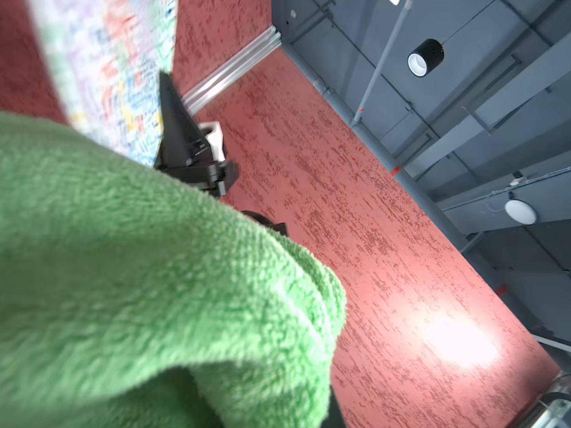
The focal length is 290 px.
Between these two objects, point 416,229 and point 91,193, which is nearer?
point 91,193

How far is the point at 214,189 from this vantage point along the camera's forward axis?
26.1 centimetres

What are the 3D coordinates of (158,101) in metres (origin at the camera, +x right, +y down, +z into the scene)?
(-0.107, -0.090, 0.247)

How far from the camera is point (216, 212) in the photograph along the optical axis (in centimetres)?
6.6

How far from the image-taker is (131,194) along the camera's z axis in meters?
0.063

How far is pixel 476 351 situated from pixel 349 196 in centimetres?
43.3

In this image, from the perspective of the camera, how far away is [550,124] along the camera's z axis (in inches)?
89.44

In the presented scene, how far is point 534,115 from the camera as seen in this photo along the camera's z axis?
2.333 meters

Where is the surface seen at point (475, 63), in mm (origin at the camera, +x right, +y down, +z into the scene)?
(1659, -1227, 2460)

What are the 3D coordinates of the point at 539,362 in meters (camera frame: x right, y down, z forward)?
(0.573, 0.311, 0.660)

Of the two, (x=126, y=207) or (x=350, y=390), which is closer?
(x=126, y=207)

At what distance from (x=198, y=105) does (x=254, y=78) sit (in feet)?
0.527

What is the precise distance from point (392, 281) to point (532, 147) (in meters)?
2.744

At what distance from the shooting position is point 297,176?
725 millimetres

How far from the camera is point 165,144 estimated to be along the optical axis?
25.1 centimetres

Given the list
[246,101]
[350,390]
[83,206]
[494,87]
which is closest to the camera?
[83,206]

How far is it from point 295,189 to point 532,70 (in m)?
1.848

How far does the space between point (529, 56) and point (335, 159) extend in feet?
7.844

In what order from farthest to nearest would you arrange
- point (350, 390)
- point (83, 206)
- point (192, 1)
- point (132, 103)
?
point (350, 390) → point (192, 1) → point (132, 103) → point (83, 206)

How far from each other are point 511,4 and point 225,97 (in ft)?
7.950

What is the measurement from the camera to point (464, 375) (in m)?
0.662

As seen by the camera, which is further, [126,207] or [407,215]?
[407,215]

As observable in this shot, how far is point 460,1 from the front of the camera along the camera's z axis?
2234 millimetres
